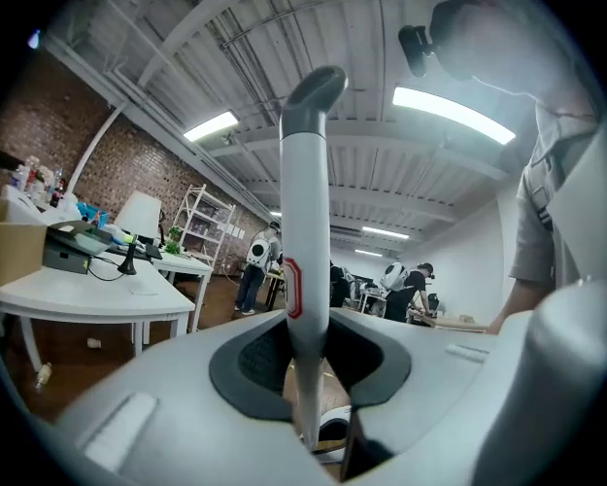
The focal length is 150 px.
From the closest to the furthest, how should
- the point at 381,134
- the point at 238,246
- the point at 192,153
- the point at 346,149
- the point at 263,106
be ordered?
the point at 381,134 < the point at 263,106 < the point at 346,149 < the point at 192,153 < the point at 238,246

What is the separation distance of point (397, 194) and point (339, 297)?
8.398 ft

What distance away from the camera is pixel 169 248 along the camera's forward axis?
119.4 cm

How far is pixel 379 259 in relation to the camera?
16.947ft

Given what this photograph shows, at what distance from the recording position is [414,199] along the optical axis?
8.930ft

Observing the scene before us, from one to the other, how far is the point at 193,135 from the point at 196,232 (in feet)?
6.232

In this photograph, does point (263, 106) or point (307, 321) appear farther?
point (263, 106)

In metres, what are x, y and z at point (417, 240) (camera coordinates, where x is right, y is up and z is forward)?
(3.665, 0.059, 4.040)

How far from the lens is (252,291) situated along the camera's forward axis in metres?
2.383

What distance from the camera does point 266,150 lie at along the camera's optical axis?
2.629 m

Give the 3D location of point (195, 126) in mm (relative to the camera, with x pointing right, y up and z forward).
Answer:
(-1554, 1655, 1474)

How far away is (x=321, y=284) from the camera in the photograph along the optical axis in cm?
7.4

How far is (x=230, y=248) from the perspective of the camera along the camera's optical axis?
4.432m

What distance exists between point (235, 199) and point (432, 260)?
20.091 ft

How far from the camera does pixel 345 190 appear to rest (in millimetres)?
3195

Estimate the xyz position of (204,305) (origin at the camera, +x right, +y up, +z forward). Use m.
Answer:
(-1.606, -1.028, 2.031)

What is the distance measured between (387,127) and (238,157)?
3.143m

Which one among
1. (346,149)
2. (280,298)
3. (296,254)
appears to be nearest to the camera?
(296,254)

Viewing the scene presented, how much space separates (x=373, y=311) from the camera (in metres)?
4.559

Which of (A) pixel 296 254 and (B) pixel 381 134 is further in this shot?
(B) pixel 381 134

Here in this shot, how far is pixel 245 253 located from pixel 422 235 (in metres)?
6.118

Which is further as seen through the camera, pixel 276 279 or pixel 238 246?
pixel 238 246

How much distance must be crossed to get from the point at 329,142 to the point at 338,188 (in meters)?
1.624
